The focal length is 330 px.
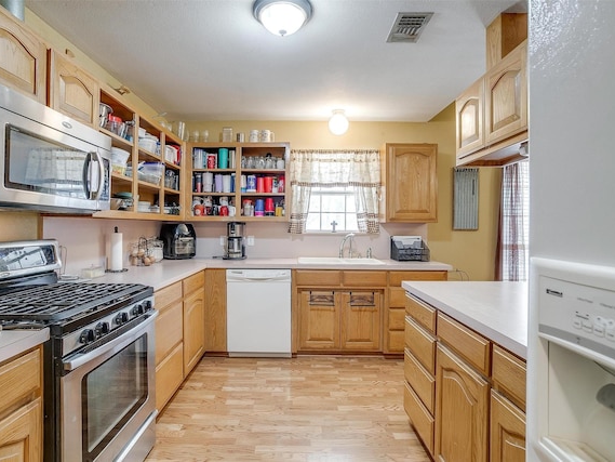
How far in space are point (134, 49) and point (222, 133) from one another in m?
1.44

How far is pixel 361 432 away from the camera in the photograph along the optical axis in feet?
6.40

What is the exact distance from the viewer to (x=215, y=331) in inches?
118

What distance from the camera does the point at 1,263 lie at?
1.44m

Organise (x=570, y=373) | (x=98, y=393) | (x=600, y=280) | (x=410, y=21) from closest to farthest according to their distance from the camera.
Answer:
(x=600, y=280) < (x=570, y=373) < (x=98, y=393) < (x=410, y=21)

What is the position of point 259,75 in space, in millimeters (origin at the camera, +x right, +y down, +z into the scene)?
(-376, -1224, 2548)

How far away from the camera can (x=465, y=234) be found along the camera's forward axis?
371 cm

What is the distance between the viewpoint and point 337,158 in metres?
3.61

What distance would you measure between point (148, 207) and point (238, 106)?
1.36m

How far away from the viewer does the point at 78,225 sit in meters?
2.15

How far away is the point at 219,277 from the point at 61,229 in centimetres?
132

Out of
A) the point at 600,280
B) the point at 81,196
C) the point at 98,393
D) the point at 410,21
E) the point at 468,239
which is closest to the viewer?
the point at 600,280

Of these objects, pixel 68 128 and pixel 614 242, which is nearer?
pixel 614 242

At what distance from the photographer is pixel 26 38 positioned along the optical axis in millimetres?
1363

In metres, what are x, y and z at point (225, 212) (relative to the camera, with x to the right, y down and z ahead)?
(-0.86, -0.19, 3.37)

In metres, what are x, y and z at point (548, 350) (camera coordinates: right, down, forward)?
(0.43, 0.21, 0.59)

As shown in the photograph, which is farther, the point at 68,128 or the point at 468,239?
the point at 468,239

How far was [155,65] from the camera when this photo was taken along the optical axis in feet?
7.86

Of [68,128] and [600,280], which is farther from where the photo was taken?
[68,128]

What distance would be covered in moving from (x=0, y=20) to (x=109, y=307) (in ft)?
3.97

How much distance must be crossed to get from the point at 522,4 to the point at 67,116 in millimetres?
2413

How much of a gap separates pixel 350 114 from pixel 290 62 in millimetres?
1223

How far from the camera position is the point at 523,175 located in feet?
11.9
